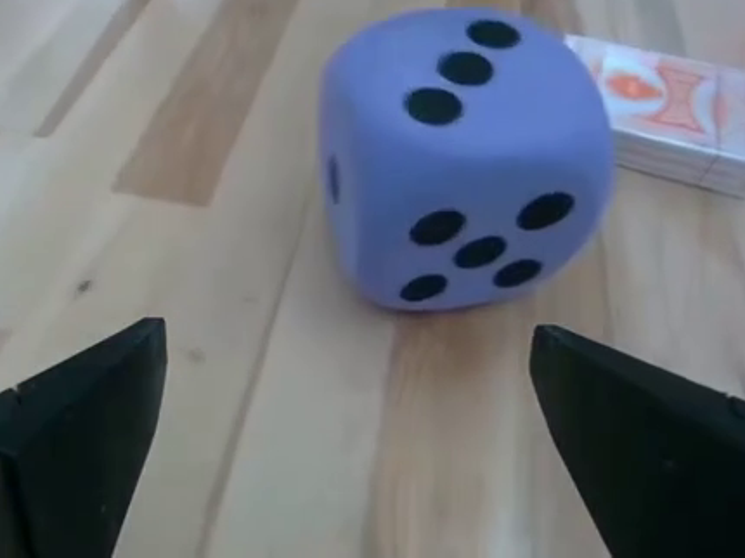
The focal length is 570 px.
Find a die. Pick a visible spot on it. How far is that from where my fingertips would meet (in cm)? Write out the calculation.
Where the fingertips would meet: pixel (352, 344), depth ≈ 10.9 cm
Die: pixel (465, 156), depth ≈ 15.2 cm
Forward = object depth - fingertip depth = 15.2 - 10.9 = 4.3 cm
Right of the fingertips ≈ 3.5 cm
Down from the fingertips ≈ -4.3 cm
Straight-line distance = √(forward² + right² + down²) = √(4.3² + 3.5² + (-4.3)²) = 7.0 cm
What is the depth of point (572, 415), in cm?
9.3
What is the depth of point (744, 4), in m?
0.331
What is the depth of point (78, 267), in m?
0.227
